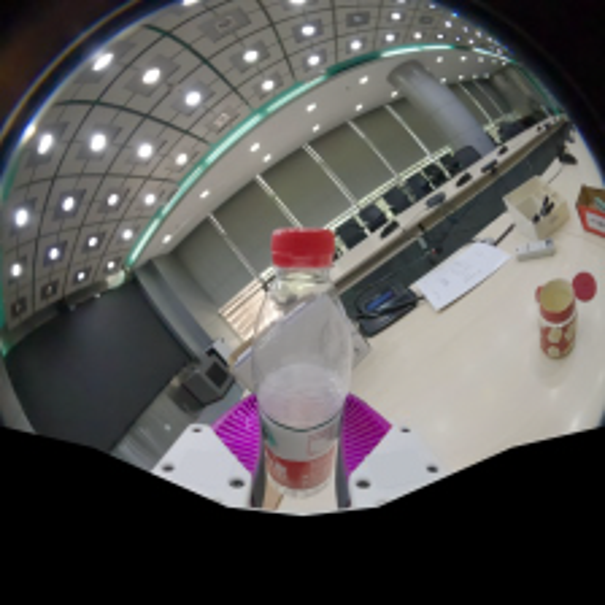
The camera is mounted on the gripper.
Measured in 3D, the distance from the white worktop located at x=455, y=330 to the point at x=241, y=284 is 5.31 metres.
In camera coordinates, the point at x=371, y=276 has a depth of 1.86 metres.
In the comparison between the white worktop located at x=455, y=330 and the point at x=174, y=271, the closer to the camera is the white worktop located at x=455, y=330.
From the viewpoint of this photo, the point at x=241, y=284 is 5.42 metres away.
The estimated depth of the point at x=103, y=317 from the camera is 3.00 metres.
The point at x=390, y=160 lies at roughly 4.73 metres from the camera.
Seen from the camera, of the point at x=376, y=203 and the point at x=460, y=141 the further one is the point at x=376, y=203.
